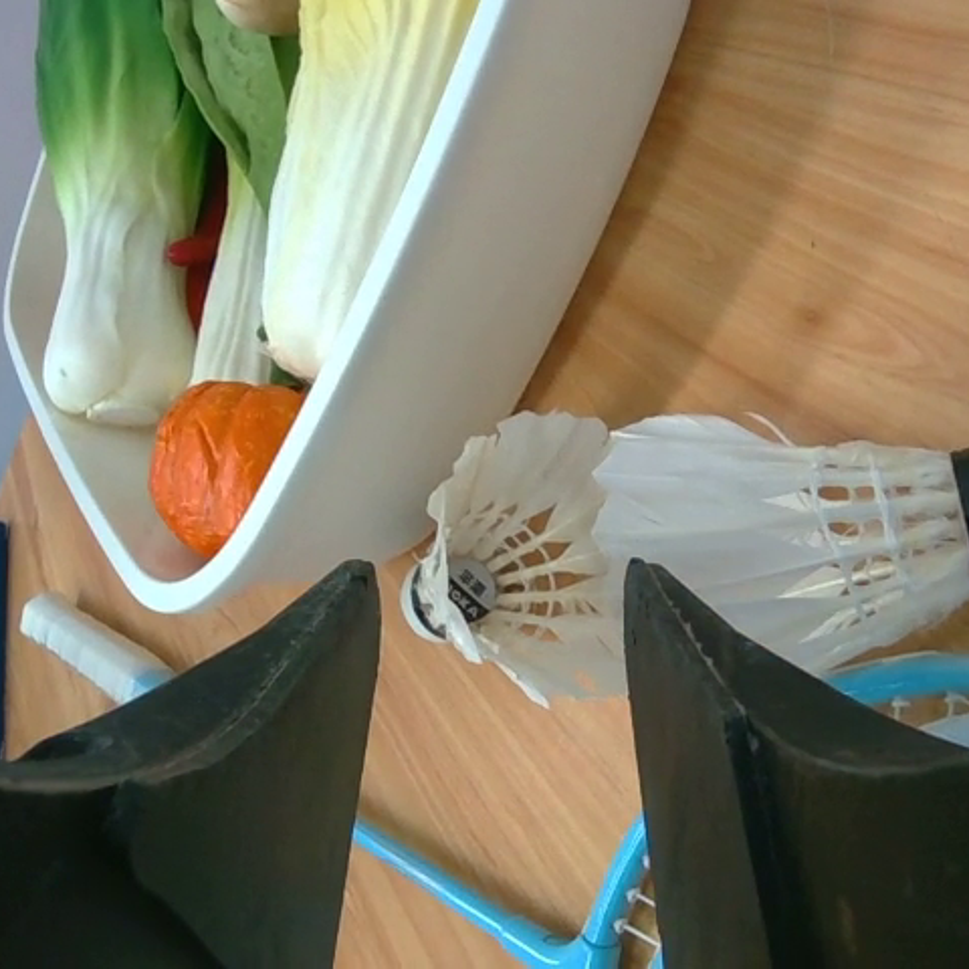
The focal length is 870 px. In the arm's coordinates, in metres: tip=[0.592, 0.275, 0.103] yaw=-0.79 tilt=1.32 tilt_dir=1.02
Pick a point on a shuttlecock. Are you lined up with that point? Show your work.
Shuttlecock: at (834, 544)
Going straight down, the gripper lands at: (537, 600)
Gap right in the image ≈ 0.047 m
Gap up in the image ≈ 0.007 m
Image right, in the arm's axes = (cos(yaw), sin(yaw)) = (cos(-0.79), sin(-0.79)) = (0.704, -0.710)
Image up, in the arm's axes = (-sin(yaw), cos(yaw)) = (0.710, 0.704)
Move = gap right * image right + gap up * image up = 0.047 * (0.704, -0.710) + 0.007 * (0.710, 0.704) = (0.038, -0.028) m
Goal = tip + move = (0.592, 0.275) + (0.038, -0.028) = (0.630, 0.247) m
Distance to move = sqrt(0.038^2 + (-0.028)^2) = 0.047 m
Lined up (within 0.02 m)? 0.047 >= 0.02, so no
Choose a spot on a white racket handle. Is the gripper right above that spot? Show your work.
White racket handle: at (97, 651)
Going straight down, the gripper lands at: (537, 600)
Gap right in the image ≈ -0.322 m
Gap up in the image ≈ 0.032 m, after correcting for the viewing angle (in raw pixels, the point is below the landing spot)
Image right, in the arm's axes = (cos(yaw), sin(yaw)) = (cos(-0.79), sin(-0.79)) = (0.704, -0.710)
Image up, in the arm's axes = (-sin(yaw), cos(yaw)) = (0.710, 0.704)
Move = gap right * image right + gap up * image up = -0.322 * (0.704, -0.710) + 0.032 * (0.710, 0.704) = (-0.204, 0.251) m
Goal = tip + move = (0.592, 0.275) + (-0.204, 0.251) = (0.388, 0.526) m
Distance to move = sqrt((-0.204)^2 + 0.251^2) = 0.323 m
Lined up (within 0.02 m)? 0.323 >= 0.02, so no
